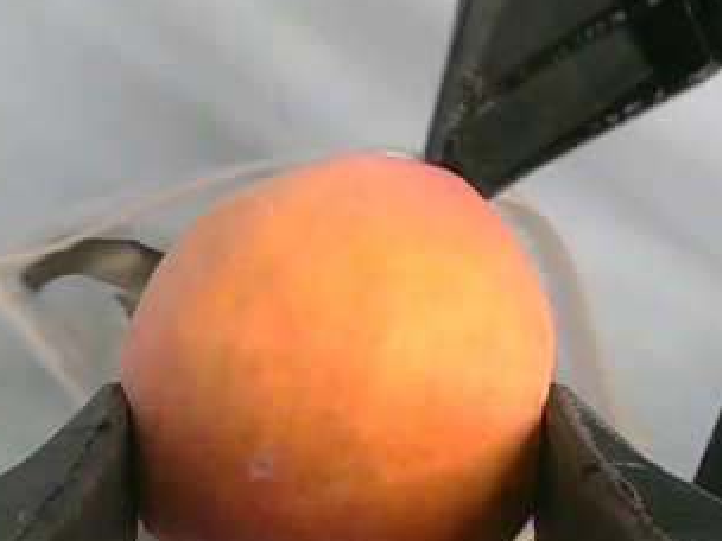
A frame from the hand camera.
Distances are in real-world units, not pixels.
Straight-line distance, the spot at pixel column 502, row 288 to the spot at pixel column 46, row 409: 34.3cm.
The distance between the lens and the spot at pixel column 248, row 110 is 51.6cm.
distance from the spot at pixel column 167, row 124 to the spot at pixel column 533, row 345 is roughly 40.1cm
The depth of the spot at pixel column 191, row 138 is 49.9cm.
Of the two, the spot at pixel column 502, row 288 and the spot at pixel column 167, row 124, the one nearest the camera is the spot at pixel column 502, row 288.
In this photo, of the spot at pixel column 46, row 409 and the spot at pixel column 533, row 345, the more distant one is the spot at pixel column 46, row 409.
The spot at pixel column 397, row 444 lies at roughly 11.6cm from the camera.
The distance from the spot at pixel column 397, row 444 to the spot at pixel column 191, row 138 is 40.6cm.
